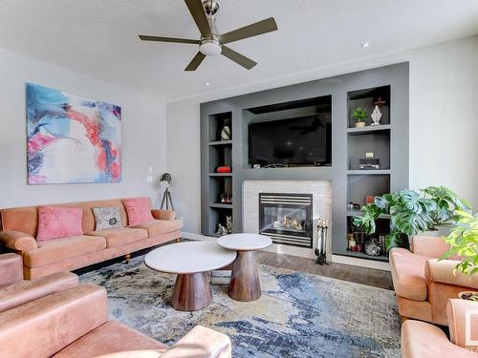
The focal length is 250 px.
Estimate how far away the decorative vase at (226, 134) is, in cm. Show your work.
Endpoints: (225, 125), (225, 140)
Physical size ≈ 28.2 cm
Size in the image = 140 - 125 = 15 px
Depth = focal length · physical size / size in the image = 250 · 28.2 / 15 = 470.0 cm
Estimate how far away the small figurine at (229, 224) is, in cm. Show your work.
Endpoints: (229, 215), (229, 233)
Physical size ≈ 34.1 cm
Size in the image = 233 - 215 = 18 px
Depth = focal length · physical size / size in the image = 250 · 34.1 / 18 = 473.6 cm
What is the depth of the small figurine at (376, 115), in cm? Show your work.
Endpoints: (376, 104), (376, 125)
Physical size ≈ 27.9 cm
Size in the image = 125 - 104 = 21 px
Depth = focal length · physical size / size in the image = 250 · 27.9 / 21 = 332.1 cm
